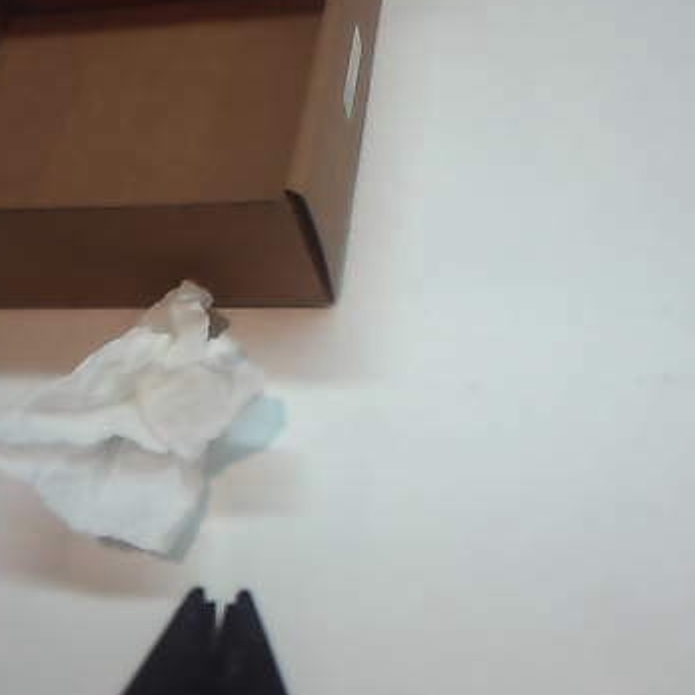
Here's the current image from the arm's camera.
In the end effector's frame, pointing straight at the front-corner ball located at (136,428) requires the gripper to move down.
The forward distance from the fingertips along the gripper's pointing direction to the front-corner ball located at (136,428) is 159 mm.
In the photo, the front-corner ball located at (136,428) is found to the left of the gripper.
